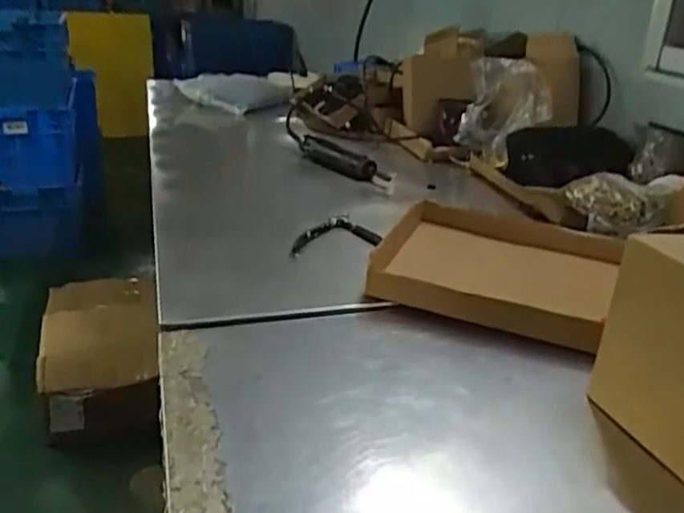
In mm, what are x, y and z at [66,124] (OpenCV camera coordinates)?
(-1013, -486, 2341)

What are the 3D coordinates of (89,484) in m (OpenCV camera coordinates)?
(-0.608, 0.549, 1.531)

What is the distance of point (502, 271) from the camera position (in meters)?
0.83

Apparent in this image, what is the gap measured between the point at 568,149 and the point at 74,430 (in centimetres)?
132.6

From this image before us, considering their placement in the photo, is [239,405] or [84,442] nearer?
[239,405]

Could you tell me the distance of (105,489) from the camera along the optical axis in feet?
4.99

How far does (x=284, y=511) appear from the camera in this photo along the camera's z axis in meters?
0.41

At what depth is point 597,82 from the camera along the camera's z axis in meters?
1.15

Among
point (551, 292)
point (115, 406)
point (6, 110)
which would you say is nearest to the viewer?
point (551, 292)

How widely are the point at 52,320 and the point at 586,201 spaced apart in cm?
143.2

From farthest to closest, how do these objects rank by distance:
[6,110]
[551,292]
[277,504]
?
[6,110] > [551,292] > [277,504]

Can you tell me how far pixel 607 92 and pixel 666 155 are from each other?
300 mm

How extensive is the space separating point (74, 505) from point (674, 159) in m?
1.46

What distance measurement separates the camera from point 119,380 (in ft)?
5.23

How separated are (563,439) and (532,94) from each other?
31.28 inches

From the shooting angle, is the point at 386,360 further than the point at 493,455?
Yes

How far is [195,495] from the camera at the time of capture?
42.5 cm

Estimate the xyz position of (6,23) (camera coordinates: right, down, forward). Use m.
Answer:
(-1.168, -0.810, 2.211)

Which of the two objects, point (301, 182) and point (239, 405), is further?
point (301, 182)

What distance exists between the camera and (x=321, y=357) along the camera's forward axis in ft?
1.92

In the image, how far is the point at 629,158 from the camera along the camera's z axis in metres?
0.94

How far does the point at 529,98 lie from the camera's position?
1.15 metres

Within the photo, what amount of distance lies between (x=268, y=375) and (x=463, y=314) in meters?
0.21
